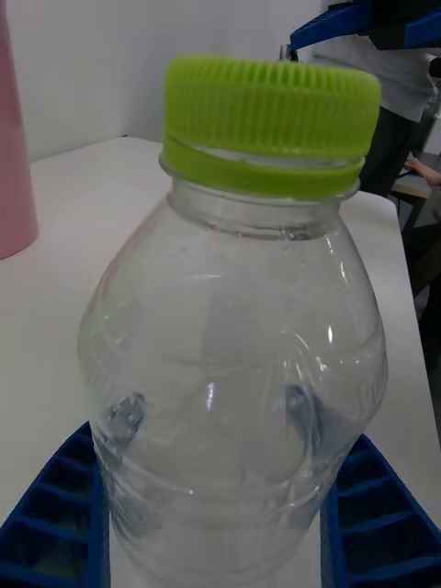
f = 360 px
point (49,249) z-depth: 0.383 m
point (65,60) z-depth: 0.598 m
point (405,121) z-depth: 0.854 m
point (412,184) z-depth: 1.263 m
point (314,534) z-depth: 0.189 m
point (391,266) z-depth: 0.461 m
